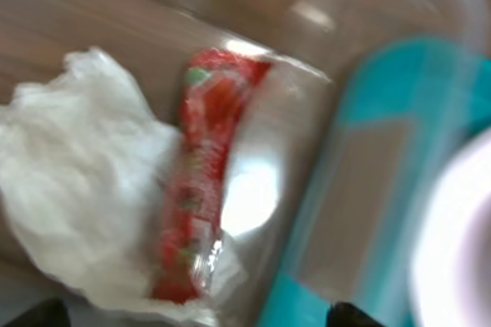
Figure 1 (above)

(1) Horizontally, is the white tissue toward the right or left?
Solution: left
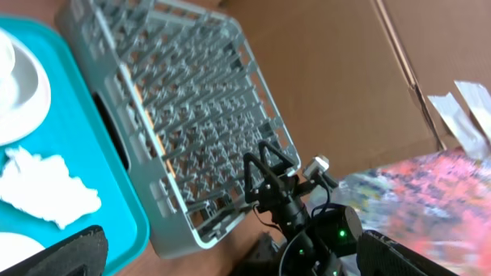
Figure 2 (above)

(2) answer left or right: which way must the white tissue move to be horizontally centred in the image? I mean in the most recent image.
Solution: right
